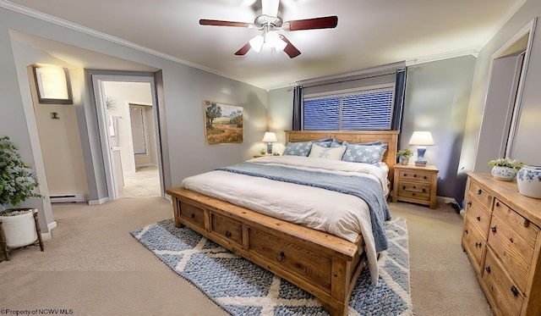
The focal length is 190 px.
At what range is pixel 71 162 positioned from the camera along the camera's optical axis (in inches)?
127

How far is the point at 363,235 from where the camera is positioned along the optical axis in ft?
4.36

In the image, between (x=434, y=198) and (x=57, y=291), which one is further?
(x=434, y=198)

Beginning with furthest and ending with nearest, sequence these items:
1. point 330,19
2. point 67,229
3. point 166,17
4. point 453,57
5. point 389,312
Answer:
point 453,57 > point 67,229 > point 166,17 > point 330,19 > point 389,312

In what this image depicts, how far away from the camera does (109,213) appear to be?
2914mm

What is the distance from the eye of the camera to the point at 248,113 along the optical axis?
4617mm

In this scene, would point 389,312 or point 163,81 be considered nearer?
point 389,312

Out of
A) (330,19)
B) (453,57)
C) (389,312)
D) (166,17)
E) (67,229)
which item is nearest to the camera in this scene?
(389,312)

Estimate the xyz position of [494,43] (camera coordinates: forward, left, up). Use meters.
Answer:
(2.24, -2.66, 1.35)

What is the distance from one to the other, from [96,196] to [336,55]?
4637 millimetres

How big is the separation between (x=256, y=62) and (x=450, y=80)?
311 centimetres

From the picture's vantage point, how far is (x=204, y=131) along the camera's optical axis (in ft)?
12.2

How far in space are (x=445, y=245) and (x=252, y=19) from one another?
3223mm

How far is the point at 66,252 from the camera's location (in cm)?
197

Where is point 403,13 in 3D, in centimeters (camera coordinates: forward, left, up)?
(196, -138, 150)

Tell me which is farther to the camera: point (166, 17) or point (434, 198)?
point (434, 198)

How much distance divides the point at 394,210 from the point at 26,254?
14.8 ft

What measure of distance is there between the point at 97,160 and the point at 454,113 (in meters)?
5.93

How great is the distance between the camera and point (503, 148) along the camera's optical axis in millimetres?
2150

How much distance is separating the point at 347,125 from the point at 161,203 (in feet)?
12.7

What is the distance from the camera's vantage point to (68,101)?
308 cm

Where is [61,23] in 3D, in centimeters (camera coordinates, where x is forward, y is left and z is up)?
(211, 233, 150)

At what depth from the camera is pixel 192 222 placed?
7.38ft
